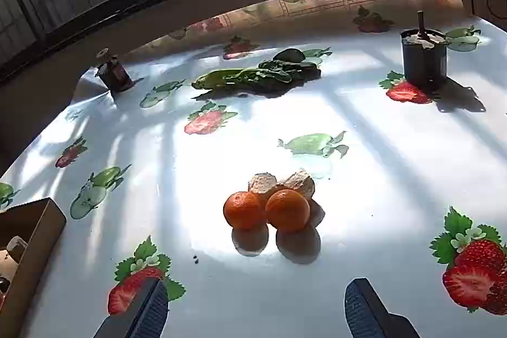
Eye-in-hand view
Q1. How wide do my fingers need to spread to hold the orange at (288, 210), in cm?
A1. 3.3 centimeters

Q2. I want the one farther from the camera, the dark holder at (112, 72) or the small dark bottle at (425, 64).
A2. The dark holder

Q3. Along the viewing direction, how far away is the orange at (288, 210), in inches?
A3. 9.8 inches

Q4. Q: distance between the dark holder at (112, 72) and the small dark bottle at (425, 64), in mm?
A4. 618 millimeters

